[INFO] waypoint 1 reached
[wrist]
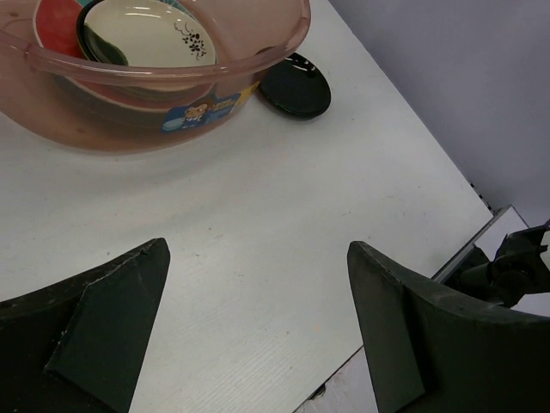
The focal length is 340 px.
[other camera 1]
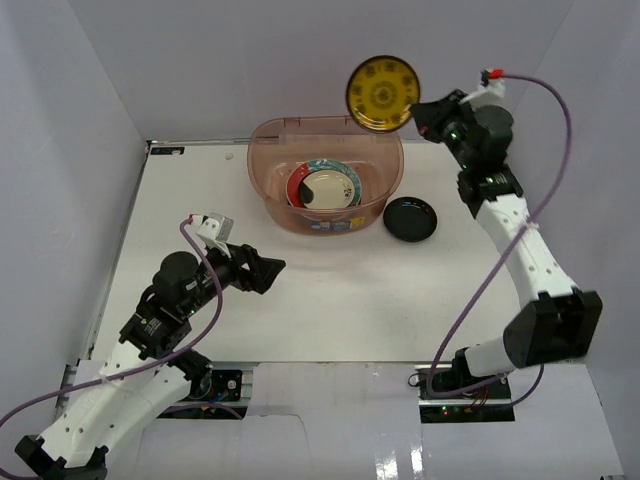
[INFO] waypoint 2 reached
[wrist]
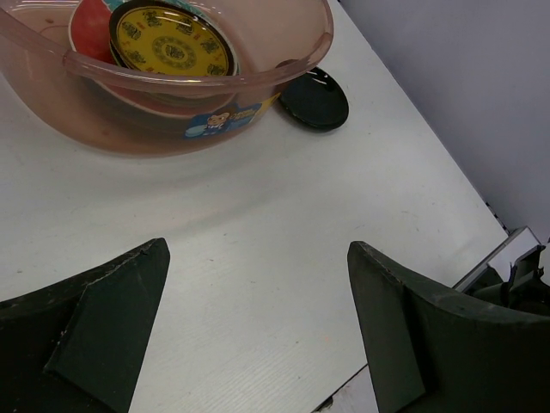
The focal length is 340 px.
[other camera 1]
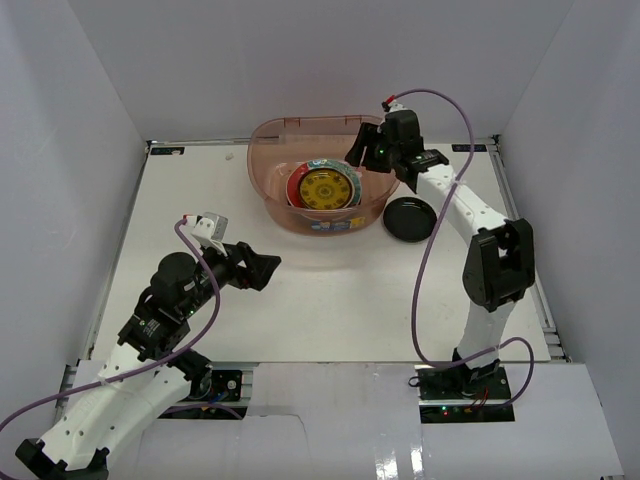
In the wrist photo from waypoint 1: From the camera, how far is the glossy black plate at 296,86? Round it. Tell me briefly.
Somewhere near 23 inches.
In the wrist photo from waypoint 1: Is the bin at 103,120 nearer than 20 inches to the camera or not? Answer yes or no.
yes
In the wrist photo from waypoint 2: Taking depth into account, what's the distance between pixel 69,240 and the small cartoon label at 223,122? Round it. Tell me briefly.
The distance is about 8 inches.
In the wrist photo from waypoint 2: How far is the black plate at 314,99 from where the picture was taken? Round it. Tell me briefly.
Looks like 23 inches.
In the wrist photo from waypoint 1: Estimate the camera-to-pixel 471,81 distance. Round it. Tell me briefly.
26 inches from the camera.
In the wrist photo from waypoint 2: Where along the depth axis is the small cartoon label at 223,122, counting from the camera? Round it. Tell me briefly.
Roughly 16 inches.
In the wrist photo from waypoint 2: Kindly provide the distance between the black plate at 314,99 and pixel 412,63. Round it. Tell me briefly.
Roughly 13 inches in a straight line.
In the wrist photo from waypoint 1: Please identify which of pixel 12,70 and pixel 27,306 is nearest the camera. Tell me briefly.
Pixel 27,306 is closest.
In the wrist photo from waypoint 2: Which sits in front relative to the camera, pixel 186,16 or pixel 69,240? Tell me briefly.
Pixel 69,240 is in front.
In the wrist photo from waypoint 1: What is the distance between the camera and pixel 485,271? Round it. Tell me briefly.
About 19 inches from the camera.
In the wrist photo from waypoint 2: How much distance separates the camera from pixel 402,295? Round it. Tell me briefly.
Around 3 inches.
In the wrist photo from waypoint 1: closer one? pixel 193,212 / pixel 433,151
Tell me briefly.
Pixel 193,212 is the nearer one.
